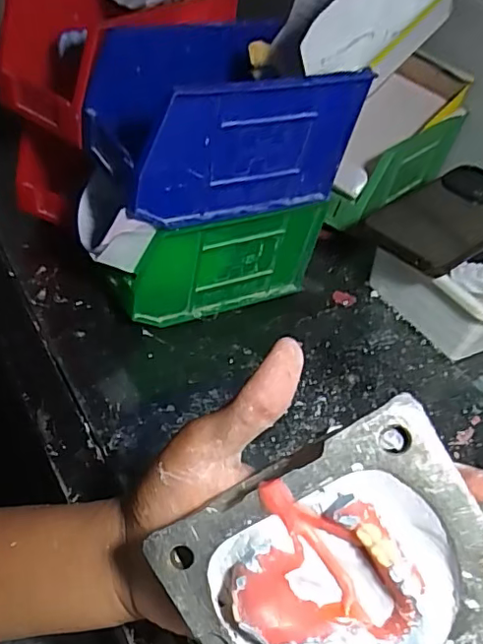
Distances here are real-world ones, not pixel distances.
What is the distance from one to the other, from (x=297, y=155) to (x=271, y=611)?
317mm

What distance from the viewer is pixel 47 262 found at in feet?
1.646

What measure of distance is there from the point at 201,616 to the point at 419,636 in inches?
3.49

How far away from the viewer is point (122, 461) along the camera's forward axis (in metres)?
0.361

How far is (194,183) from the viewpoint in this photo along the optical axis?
401 millimetres

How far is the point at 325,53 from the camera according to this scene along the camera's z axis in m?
0.387

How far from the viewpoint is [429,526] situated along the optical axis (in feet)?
0.725

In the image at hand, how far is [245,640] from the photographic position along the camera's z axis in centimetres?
21.7

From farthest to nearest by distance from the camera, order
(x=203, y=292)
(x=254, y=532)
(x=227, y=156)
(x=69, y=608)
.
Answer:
(x=203, y=292), (x=227, y=156), (x=69, y=608), (x=254, y=532)

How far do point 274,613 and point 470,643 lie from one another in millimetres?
76

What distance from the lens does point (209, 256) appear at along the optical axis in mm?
447

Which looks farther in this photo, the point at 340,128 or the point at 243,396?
the point at 340,128

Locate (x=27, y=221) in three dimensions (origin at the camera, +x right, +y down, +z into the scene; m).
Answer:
(-0.196, -0.085, 0.512)

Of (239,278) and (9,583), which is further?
(239,278)

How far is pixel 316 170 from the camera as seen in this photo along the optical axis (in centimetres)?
45.3

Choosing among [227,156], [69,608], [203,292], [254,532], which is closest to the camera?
[254,532]

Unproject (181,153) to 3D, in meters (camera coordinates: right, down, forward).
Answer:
(-0.042, -0.098, 0.381)

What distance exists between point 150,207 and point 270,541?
24.6cm

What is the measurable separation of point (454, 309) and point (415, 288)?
0.143 feet

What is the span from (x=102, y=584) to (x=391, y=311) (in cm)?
36.8

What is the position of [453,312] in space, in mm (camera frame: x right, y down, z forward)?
(161, 2, 480)

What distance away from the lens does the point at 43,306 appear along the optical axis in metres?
0.455
